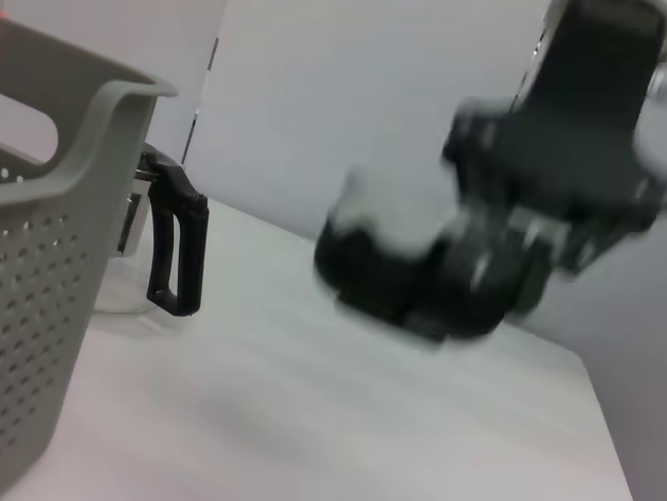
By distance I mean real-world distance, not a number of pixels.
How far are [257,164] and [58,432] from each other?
0.574 metres

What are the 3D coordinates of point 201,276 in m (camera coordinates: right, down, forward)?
(-0.097, 0.019, 0.473)

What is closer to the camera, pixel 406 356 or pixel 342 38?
pixel 406 356

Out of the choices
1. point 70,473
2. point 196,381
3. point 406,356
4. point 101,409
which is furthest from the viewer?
point 406,356

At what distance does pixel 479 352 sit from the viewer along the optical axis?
2.242 ft

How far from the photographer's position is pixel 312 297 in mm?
662

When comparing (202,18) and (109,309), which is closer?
(109,309)

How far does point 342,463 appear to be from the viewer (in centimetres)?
40.4

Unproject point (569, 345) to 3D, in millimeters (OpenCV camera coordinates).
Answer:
(300, 122, 830)

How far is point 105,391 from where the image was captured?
0.387 metres

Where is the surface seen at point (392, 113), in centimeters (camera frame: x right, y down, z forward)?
(7.4, -17.3, 82.0)

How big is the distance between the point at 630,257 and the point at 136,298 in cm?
58.7

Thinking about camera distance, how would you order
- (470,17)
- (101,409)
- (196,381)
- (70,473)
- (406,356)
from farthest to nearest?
(470,17) → (406,356) → (196,381) → (101,409) → (70,473)

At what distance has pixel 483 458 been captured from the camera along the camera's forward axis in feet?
1.560

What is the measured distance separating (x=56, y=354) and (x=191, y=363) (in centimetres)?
17.9

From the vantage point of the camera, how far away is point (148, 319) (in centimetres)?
49.2

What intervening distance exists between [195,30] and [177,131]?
0.137 m

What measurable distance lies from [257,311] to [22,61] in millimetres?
310

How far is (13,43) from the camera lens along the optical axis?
31.6 cm

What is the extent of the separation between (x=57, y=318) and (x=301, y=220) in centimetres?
62.0

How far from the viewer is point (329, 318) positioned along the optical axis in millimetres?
622

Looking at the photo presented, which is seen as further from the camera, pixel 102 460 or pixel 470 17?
pixel 470 17

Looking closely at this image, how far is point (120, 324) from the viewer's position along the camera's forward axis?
46.8 centimetres
